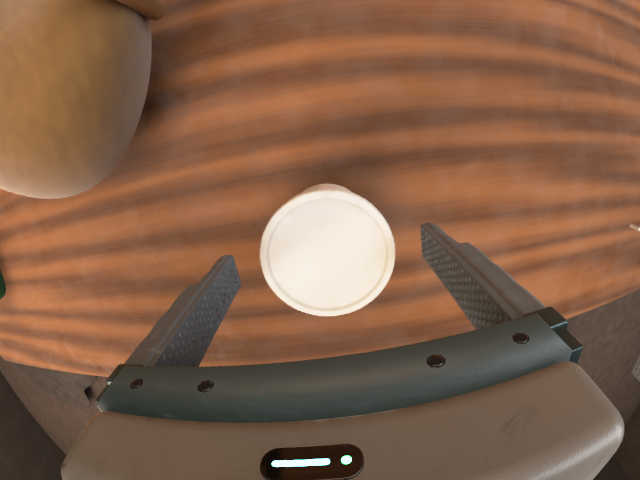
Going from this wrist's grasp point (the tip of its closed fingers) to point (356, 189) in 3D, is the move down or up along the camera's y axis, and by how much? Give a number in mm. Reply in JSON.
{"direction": "up", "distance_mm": 58}

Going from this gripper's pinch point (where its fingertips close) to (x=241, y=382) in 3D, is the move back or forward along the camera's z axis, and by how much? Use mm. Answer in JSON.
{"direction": "back", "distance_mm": 137}

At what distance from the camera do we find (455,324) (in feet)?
1.11

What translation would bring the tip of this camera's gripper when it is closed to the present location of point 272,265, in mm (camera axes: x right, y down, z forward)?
(-39, 7, 6)

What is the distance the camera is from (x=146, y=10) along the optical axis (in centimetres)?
13.2

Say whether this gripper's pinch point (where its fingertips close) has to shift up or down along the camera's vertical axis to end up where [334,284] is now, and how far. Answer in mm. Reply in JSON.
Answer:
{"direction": "down", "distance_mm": 21}

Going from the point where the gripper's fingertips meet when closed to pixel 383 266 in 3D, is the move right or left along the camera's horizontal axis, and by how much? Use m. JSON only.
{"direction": "right", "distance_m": 0.039}

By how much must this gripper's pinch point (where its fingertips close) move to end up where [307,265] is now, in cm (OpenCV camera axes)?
(-1.4, 0.7, 0.6)

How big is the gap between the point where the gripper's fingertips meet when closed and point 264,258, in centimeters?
4.4

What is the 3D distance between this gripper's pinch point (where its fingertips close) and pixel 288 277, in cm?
3.3

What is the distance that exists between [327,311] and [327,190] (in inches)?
3.51

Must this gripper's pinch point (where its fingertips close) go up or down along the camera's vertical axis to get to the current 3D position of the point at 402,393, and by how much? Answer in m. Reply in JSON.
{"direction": "down", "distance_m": 0.022}

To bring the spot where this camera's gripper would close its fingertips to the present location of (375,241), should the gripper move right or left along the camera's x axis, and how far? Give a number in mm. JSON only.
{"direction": "right", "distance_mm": 32}

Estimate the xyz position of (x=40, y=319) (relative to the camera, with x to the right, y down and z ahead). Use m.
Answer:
(-0.478, 0.136, 0.362)

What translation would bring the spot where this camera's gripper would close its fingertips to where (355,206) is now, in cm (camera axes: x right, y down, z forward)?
(1.8, -3.2, -0.9)

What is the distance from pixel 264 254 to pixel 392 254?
0.09m

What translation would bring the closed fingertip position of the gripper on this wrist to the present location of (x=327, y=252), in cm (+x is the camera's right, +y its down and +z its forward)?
(0.0, -0.2, 0.2)

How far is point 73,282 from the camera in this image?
1.092 feet

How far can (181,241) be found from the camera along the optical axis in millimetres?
309
